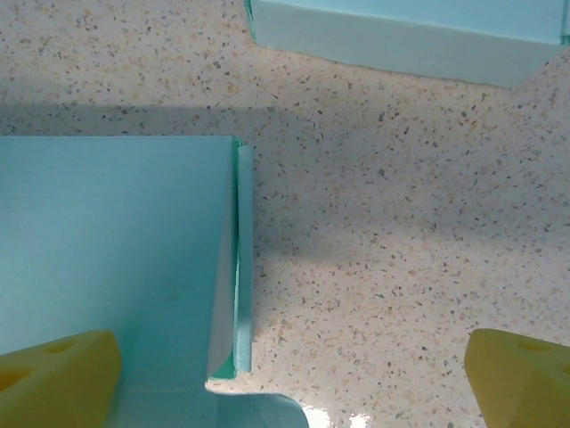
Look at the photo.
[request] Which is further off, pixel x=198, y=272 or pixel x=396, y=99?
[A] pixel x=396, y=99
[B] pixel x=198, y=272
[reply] [A] pixel x=396, y=99
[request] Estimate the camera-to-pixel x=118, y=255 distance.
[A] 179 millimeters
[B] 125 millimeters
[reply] [B] 125 millimeters
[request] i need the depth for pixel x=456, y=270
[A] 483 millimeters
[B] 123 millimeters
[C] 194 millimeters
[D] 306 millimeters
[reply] [C] 194 millimeters
